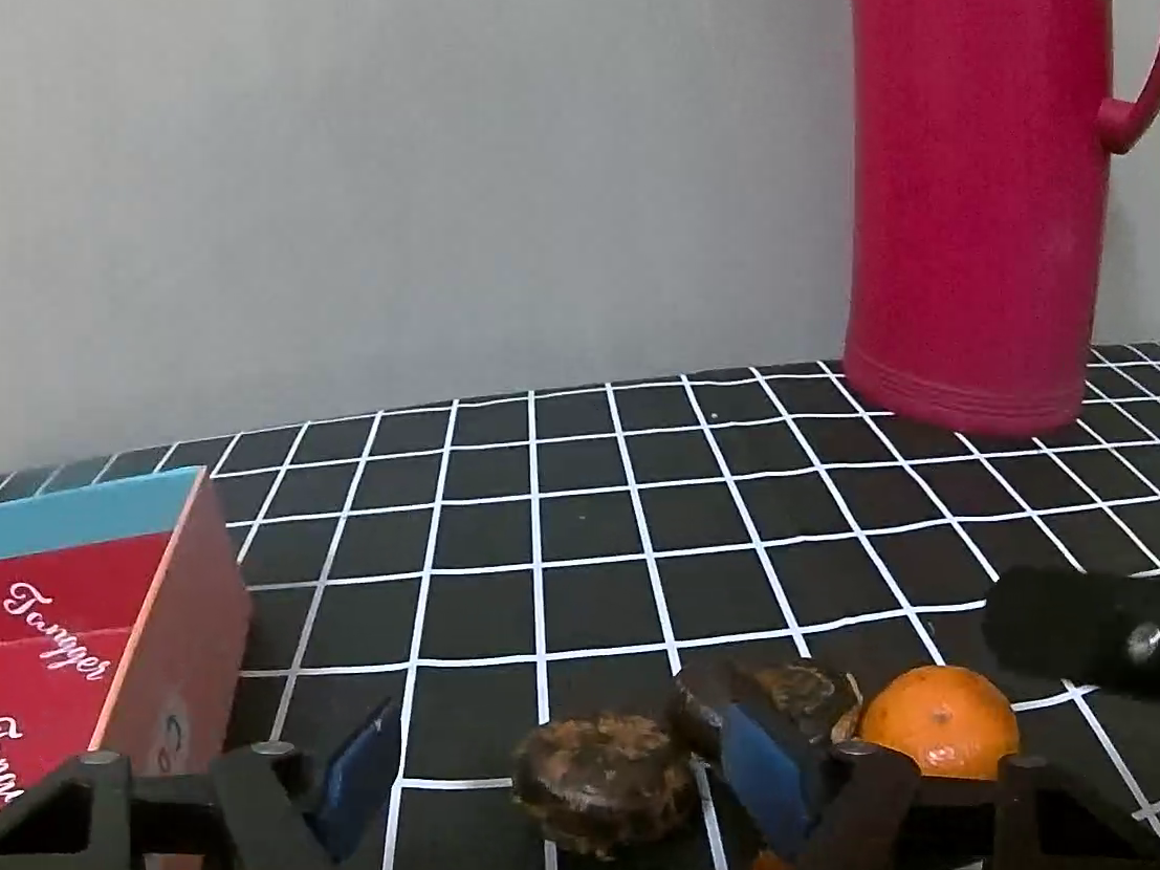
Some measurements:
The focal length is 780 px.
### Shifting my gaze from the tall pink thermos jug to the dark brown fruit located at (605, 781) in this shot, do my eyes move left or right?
left

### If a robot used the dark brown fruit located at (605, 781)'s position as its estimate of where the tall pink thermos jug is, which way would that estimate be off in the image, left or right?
left

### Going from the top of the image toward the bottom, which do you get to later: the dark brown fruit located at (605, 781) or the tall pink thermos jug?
the dark brown fruit

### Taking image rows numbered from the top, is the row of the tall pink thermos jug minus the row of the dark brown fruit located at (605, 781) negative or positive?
negative

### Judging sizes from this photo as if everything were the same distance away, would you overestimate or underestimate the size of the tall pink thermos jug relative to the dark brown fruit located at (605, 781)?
underestimate

